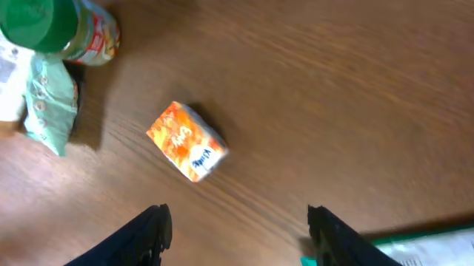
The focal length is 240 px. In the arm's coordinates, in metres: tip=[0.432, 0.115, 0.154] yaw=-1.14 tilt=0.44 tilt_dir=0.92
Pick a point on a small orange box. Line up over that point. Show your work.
Small orange box: at (187, 142)
Where the gripper would land: (268, 158)
Error right in the picture ≈ -0.079 m
Error up in the picture ≈ 0.018 m
Picture right, in the arm's axes = (cos(yaw), sin(yaw)) = (cos(-1.14), sin(-1.14)) = (0.418, -0.909)
Picture up, in the arm's axes = (-sin(yaw), cos(yaw)) = (0.909, 0.418)
Move = error right × picture right + error up × picture up = -0.079 × (0.418, -0.909) + 0.018 × (0.909, 0.418) = (-0.017, 0.079) m
New position = tip + move = (0.432, 0.115) + (-0.017, 0.079) = (0.415, 0.194) m
Distance to move = √((-0.017)² + 0.079²) = 0.081 m
Lined up to begin with (within 0.02 m)? 0.081 ≥ 0.02, so no
